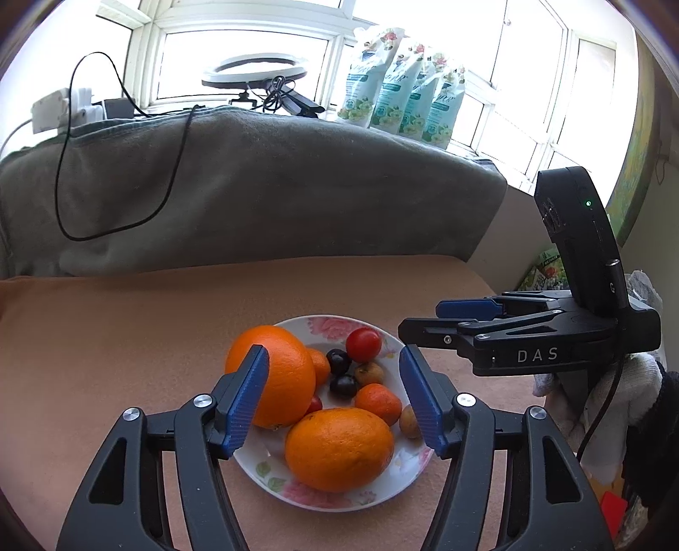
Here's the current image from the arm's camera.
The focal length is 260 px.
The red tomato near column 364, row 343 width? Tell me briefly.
The red tomato near column 364, row 343 measures 3.3 centimetres across.
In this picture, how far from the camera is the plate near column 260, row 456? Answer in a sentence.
Relative to the camera, the plate near column 260, row 456 sits at a depth of 15.1 centimetres.
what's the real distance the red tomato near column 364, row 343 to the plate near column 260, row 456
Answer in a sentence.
From the red tomato near column 364, row 343 to the plate near column 260, row 456 it is 12.9 centimetres.
